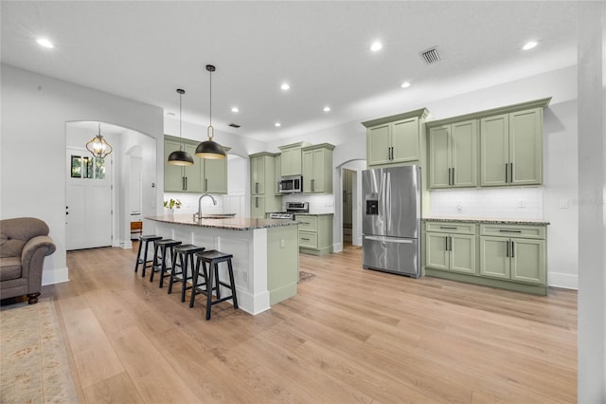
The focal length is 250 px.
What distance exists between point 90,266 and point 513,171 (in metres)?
7.16

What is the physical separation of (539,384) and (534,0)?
321 centimetres

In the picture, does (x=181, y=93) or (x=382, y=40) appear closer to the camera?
(x=382, y=40)

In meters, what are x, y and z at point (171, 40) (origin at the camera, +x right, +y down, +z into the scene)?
(-1.50, -1.84, 2.87)

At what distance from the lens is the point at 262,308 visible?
275 centimetres

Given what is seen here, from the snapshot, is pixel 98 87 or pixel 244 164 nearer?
pixel 98 87

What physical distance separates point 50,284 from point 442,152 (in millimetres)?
6311

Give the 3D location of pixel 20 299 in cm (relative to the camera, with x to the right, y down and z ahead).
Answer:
(-347, 119, 308)

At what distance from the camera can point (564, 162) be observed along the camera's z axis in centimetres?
346

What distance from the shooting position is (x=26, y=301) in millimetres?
3006

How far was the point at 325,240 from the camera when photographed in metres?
5.77

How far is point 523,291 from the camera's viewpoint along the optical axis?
3322 mm

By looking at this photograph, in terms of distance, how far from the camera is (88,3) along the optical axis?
235cm

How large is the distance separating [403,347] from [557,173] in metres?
3.47

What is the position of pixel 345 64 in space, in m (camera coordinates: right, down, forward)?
(0.57, -1.85, 3.39)

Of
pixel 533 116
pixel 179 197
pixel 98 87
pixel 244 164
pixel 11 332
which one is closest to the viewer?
pixel 11 332

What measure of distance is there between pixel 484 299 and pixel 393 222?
1.58 m

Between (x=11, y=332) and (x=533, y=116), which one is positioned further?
(x=533, y=116)

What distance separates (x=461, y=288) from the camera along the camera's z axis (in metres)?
3.47

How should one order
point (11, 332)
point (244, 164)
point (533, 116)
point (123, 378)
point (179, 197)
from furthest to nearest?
point (244, 164), point (179, 197), point (533, 116), point (11, 332), point (123, 378)

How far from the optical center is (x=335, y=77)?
3.74 meters

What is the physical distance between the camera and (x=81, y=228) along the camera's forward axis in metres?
6.25

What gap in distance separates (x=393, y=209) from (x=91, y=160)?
24.4ft
